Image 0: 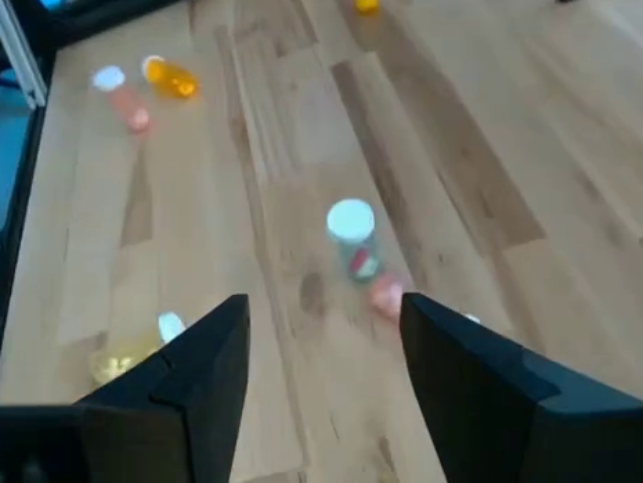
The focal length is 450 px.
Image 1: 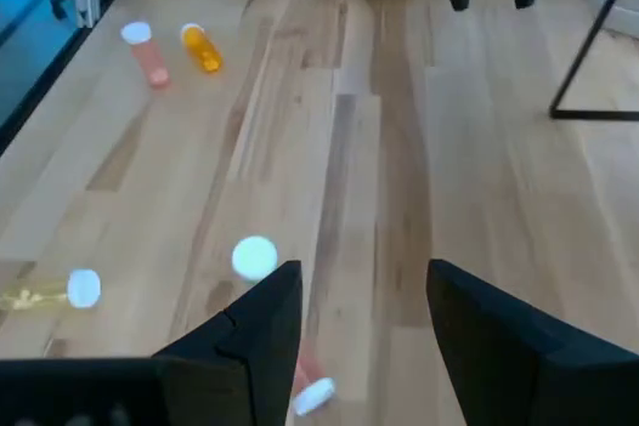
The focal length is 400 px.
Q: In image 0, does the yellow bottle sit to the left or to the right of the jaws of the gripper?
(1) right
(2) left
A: (2) left
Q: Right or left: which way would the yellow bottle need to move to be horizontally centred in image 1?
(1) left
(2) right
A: (2) right
